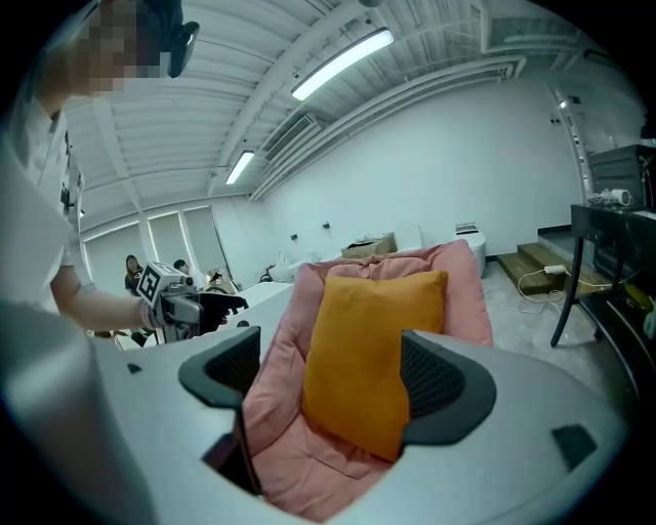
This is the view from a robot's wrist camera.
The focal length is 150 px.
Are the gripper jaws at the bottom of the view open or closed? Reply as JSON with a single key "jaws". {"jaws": "open"}
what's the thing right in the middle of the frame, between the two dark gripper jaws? It's a mustard-yellow cushion.
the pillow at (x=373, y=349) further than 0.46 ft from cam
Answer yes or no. Yes
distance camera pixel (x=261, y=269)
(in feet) 13.9 ft
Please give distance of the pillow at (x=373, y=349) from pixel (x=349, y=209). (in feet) 8.8 ft
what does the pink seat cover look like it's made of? Soft padded fabric
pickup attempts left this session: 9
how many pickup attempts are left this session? There are 9 pickup attempts left this session.
